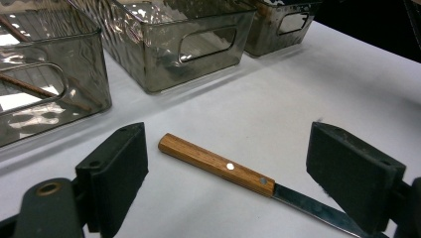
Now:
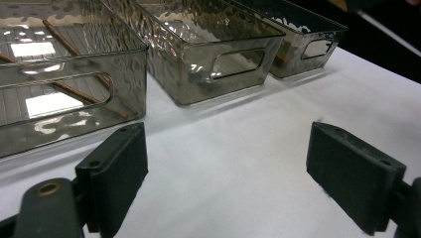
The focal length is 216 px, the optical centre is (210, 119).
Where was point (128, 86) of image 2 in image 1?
[86, 76]
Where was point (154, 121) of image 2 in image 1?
[121, 112]
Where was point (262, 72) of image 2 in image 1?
[237, 52]
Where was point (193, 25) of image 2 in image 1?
[163, 6]
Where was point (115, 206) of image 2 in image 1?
on the gripper
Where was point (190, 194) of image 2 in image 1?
[162, 187]
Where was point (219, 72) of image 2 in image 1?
[190, 54]
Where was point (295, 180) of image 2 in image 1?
[273, 161]
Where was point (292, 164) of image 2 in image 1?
[269, 144]
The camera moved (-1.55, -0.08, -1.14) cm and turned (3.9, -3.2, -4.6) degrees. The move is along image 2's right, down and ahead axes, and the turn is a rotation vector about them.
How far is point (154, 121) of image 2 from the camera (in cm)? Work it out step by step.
Same point in image 1: (121, 112)
Lens distortion: small
With the camera's turn undone = (121, 112) rotated by (-3.9, 3.2, 4.6) degrees = (135, 120)
Shift in x = 135 - 154 = -19 px
Pixels from centre = 135 - 210 = -75 px
Depth = (focal length * move right - pixels from centre * move ahead) / shift = (216 * (-1.55) - (-75) * (-1.14)) / (-19) = (-334.8 - 85.5) / (-19) = -420.3 / (-19) = 22.1 cm
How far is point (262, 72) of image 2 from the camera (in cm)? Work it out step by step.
Same point in image 1: (237, 52)
Lens distortion: small
With the camera's turn undone = (237, 52) rotated by (-3.9, 3.2, 4.6) degrees = (253, 70)
Shift in x = 253 - 262 = -9 px, too small to triangulate
Depth by eye ≈ 29.8 cm
